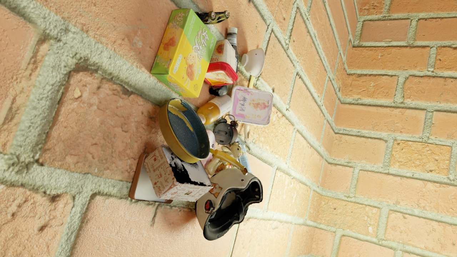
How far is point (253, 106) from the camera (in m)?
1.257
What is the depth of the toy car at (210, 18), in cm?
104.9
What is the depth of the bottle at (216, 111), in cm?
112.2
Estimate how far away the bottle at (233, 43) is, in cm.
120.1
